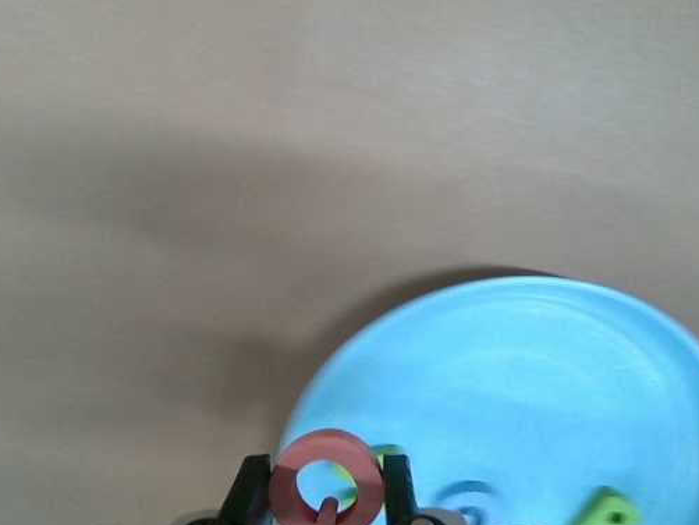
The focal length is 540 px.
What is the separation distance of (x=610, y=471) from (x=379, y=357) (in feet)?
0.412

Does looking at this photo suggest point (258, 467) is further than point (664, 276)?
No

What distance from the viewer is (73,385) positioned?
24.3cm

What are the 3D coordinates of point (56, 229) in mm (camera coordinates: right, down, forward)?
(-123, -14, 228)

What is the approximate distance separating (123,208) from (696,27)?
9.34 inches

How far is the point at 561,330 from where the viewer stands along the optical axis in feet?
0.744

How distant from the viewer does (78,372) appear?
0.242m

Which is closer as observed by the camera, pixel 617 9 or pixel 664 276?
pixel 617 9

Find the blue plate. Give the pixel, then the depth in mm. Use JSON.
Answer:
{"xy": [637, 372], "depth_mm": 230}

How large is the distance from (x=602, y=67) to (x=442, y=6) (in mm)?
67

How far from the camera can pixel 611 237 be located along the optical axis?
0.225 metres

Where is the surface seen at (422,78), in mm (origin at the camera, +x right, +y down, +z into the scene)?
(29, -71, 213)

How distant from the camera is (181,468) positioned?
0.251 metres

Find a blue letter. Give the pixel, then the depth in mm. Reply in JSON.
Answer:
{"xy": [472, 497], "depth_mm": 244}

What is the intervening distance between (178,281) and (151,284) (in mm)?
12

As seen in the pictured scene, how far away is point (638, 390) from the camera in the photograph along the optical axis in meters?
0.233

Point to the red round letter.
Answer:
[319, 493]

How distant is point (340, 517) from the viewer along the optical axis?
0.151 m

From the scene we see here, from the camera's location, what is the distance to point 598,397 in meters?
0.236
